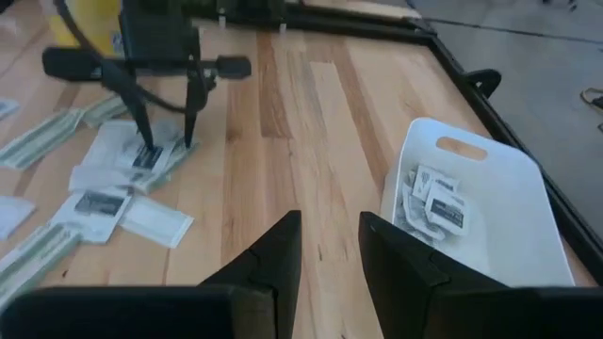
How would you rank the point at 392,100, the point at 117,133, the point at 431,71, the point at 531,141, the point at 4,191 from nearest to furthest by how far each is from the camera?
the point at 4,191 < the point at 117,133 < the point at 392,100 < the point at 431,71 < the point at 531,141

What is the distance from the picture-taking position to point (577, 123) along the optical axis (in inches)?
93.27

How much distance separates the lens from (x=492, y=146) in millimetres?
330

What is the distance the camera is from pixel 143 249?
0.864 ft

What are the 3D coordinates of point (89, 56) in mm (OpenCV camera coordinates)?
(-179, -93, 250)

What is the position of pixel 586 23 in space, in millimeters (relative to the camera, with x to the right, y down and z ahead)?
(3306, -1716, 3568)

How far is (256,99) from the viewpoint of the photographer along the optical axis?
16.56 inches

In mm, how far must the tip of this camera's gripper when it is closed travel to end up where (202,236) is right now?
207

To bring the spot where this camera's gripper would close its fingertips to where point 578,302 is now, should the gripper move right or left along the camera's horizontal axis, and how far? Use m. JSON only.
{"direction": "right", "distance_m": 0.021}

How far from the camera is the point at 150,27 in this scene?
0.26m

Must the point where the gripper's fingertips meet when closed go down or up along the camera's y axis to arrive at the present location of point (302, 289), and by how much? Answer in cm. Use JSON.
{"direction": "down", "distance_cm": 8.8}

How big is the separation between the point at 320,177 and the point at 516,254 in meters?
0.21

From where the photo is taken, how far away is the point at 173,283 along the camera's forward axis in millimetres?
251

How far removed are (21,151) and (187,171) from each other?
158 mm

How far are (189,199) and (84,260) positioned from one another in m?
0.10

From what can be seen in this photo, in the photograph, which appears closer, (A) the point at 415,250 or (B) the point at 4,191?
(A) the point at 415,250

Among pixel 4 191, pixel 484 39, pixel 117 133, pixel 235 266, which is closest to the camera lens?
pixel 235 266

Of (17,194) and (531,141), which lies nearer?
(17,194)

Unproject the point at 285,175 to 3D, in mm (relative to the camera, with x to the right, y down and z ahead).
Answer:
(-22, 8, 346)

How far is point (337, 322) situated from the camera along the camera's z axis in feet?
0.84

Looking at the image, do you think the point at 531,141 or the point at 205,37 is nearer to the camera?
the point at 205,37

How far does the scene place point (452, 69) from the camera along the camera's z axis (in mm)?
563

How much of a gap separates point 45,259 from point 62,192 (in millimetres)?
66

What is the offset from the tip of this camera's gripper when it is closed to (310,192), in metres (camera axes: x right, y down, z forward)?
(-0.005, 0.008, 0.229)

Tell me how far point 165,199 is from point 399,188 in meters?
0.25

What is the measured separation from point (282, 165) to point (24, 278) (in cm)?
24.1

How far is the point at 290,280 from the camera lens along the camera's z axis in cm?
7.6
